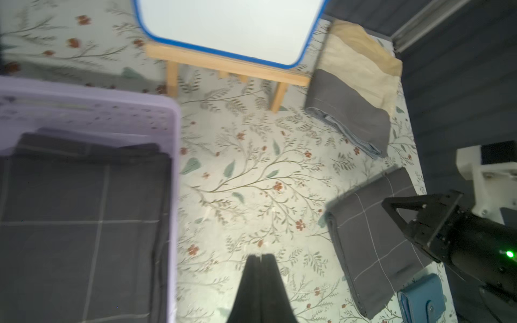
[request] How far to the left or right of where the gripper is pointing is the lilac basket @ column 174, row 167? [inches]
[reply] Left: 3.6 inches
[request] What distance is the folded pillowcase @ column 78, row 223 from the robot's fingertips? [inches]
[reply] About 9.3 inches
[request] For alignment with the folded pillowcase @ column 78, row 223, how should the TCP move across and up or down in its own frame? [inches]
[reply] Left: 8.2 inches / down: 2.6 inches
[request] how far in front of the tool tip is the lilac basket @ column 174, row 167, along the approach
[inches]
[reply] About 4.4 inches
